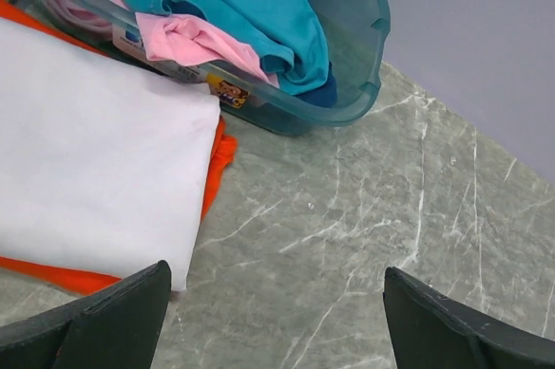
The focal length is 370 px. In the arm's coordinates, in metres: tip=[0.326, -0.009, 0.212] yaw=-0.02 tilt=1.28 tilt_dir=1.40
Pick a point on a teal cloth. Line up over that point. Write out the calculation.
Teal cloth: pixel (282, 28)
Where the gripper would land: (182, 323)
Error right in the picture ≈ 0.055 m
Error up in the picture ≈ 0.292 m
Picture right, in the arm's axes = (cos(yaw), sin(yaw)) = (cos(-0.02), sin(-0.02)) = (1.000, -0.020)
Picture up, in the arm's axes = (-sin(yaw), cos(yaw)) = (0.020, 1.000)
Move = error right × picture right + error up × picture up = 0.055 × (1.000, -0.020) + 0.292 × (0.020, 1.000) = (0.061, 0.291) m
Goal = tip + move = (0.326, -0.009) + (0.061, 0.291) = (0.387, 0.282) m
Distance to move = √(0.061² + 0.291²) = 0.297 m
Lined up before moving (within 0.02 m)? 0.297 ≥ 0.02, so no
